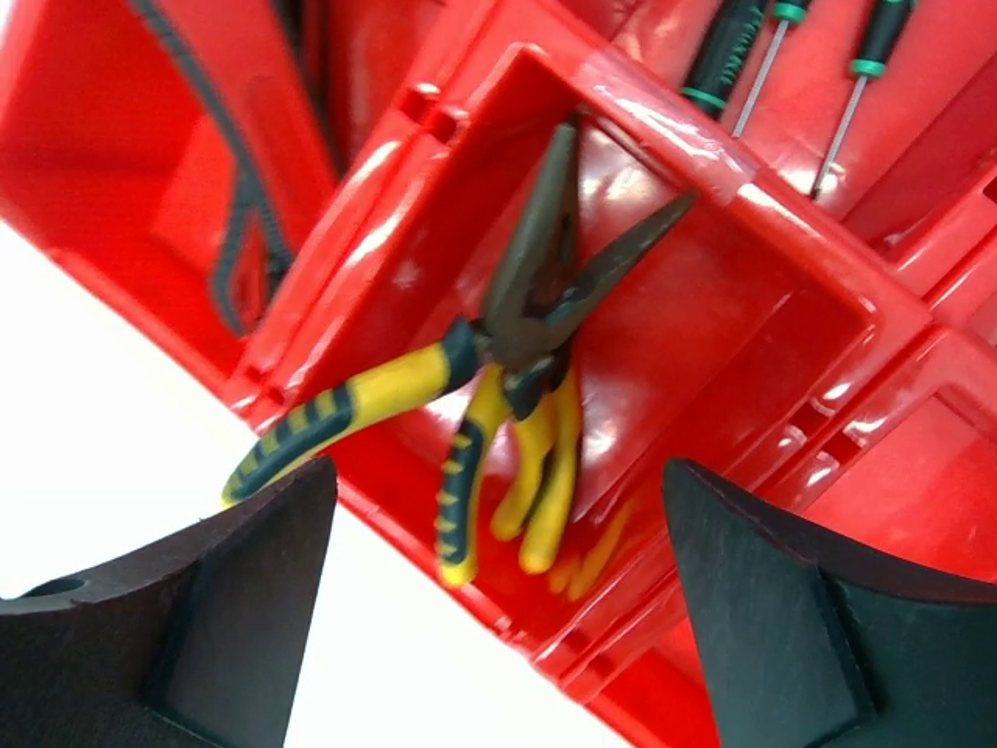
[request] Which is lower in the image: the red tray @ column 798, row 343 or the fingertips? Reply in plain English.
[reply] The fingertips are lower in the image.
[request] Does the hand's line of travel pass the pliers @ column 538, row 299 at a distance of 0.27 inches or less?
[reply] No
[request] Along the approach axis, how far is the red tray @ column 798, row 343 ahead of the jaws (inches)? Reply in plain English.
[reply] 1.5 inches from the fingertips.
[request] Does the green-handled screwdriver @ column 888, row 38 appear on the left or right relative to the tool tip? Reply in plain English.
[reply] Hmm, right.
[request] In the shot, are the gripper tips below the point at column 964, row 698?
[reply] No.
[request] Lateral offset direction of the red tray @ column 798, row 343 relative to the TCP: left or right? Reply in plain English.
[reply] Confirmed: right.
